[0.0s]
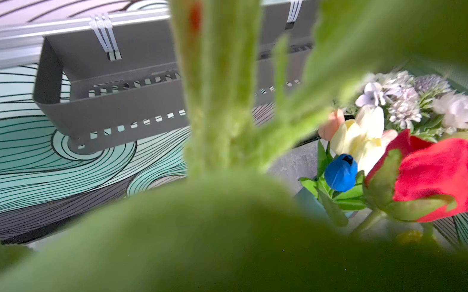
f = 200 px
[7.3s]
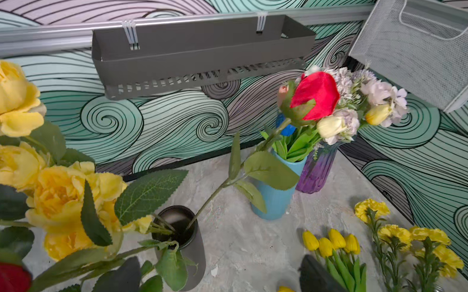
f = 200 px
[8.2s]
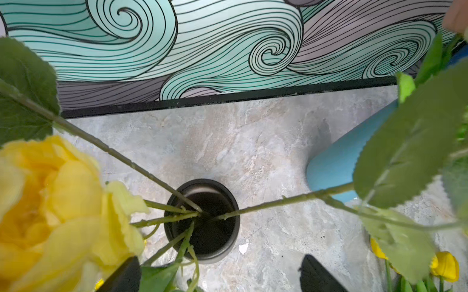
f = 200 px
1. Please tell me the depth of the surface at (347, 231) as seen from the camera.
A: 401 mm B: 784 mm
A: 401 mm
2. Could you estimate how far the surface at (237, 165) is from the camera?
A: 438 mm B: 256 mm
A: 438 mm
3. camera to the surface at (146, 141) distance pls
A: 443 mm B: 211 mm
A: 443 mm
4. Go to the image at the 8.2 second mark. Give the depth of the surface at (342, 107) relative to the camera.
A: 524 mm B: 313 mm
A: 524 mm
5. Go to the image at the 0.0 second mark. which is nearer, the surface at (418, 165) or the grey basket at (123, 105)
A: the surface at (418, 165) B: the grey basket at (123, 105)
A: the surface at (418, 165)
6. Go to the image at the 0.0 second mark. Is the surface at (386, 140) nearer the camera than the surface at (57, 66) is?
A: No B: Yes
A: No
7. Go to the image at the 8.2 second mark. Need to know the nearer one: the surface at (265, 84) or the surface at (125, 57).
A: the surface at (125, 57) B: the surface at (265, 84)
A: the surface at (125, 57)
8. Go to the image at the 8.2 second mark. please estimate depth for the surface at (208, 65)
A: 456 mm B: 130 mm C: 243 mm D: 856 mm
A: 456 mm
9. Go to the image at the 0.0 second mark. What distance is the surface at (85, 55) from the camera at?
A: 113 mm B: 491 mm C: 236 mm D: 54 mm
C: 236 mm
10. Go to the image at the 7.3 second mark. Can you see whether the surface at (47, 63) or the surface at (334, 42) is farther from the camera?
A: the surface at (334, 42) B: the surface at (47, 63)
A: the surface at (334, 42)
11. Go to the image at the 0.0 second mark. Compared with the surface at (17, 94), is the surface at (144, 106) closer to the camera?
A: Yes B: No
A: Yes
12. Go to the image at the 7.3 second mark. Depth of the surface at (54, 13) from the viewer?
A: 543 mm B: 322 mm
B: 322 mm
